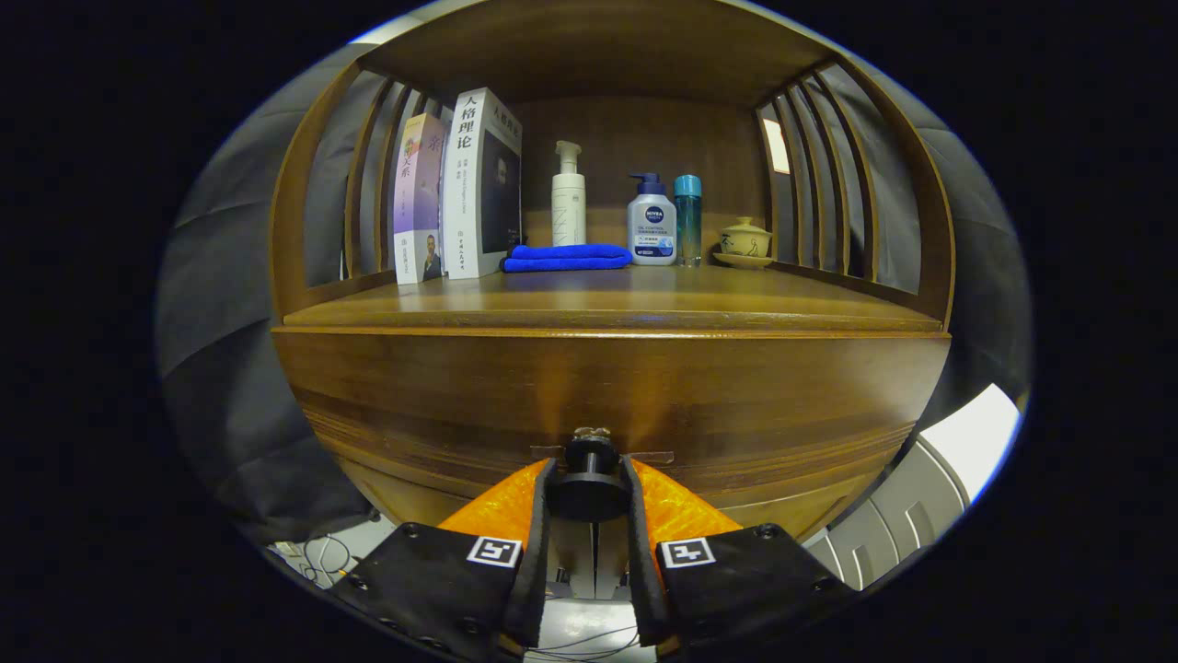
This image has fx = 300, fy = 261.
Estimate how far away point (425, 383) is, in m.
0.140
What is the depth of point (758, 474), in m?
0.146
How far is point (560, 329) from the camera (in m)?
0.128
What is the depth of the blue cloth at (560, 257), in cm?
31.9
